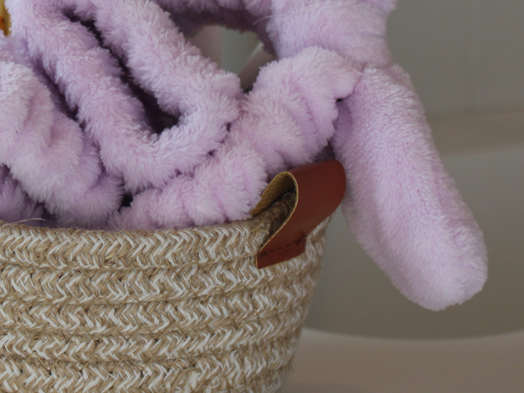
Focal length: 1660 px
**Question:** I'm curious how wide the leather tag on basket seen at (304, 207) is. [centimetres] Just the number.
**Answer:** 2.1

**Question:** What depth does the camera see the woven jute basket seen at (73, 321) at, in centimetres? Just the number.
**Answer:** 53.1

